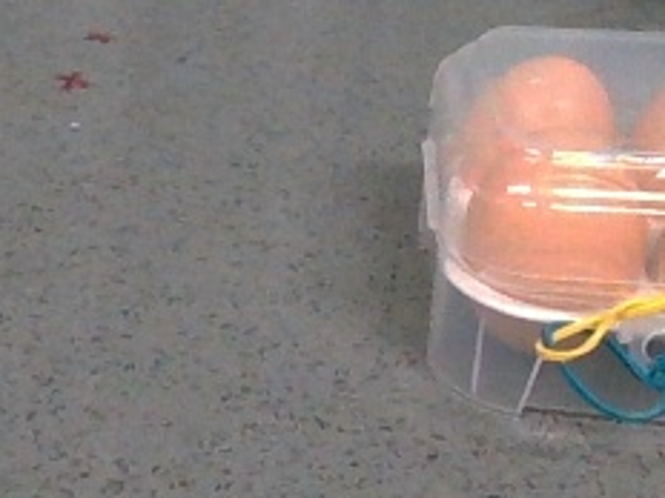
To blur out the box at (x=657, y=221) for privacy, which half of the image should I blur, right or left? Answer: Right
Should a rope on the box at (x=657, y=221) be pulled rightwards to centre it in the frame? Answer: No
